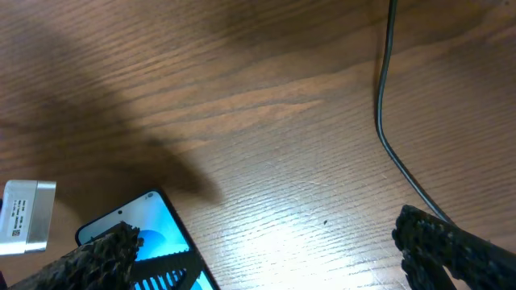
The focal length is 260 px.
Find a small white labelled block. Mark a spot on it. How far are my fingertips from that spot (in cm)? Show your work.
Where the fingertips would meet: at (255, 239), depth ≈ 9.5 cm
Small white labelled block: at (29, 217), depth ≈ 15.4 cm
Ahead = object depth - fingertip depth = 15.4 - 9.5 = 5.9 cm
Right of the fingertips ≈ -13.4 cm
Down from the fingertips ≈ 0.9 cm
Total distance = √(ahead² + right² + down²) = √(5.9² + (-13.4)² + 0.9²) = 14.7 cm
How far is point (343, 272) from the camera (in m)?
0.241
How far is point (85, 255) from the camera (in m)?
0.071
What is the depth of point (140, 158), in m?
0.249
